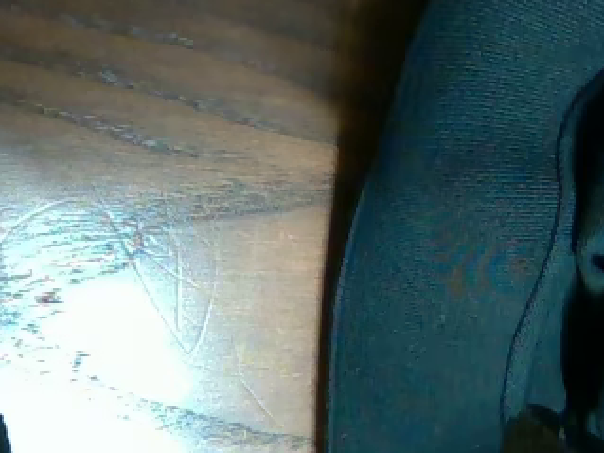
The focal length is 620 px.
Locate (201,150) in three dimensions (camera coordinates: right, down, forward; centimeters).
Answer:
(-2.0, -1.5, 12.1)

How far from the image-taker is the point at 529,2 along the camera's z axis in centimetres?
11.6

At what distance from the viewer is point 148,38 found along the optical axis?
0.109 metres

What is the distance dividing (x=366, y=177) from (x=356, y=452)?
0.070m

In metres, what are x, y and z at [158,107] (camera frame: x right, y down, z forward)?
(-0.027, -0.022, 0.114)

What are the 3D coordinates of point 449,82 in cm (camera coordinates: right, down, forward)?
(2.9, -2.8, 12.2)

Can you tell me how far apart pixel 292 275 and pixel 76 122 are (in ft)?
0.192

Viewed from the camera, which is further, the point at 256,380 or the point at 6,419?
the point at 256,380

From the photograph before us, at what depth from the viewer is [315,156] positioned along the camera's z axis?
0.132 m

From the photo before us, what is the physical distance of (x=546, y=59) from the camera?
0.124m

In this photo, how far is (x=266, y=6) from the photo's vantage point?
0.381 ft

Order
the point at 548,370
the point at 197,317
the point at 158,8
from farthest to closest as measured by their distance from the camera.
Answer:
the point at 548,370 > the point at 197,317 > the point at 158,8

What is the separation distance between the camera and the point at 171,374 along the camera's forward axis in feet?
0.447

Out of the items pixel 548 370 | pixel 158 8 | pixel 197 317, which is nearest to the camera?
pixel 158 8

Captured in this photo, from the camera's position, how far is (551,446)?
8.4cm

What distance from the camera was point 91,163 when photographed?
11.2 cm

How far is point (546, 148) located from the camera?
0.440ft

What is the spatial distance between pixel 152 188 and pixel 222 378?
5.0cm

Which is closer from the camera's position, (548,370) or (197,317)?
(197,317)

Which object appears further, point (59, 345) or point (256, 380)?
point (256, 380)

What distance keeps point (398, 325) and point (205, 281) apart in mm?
46

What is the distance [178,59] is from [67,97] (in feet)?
0.070
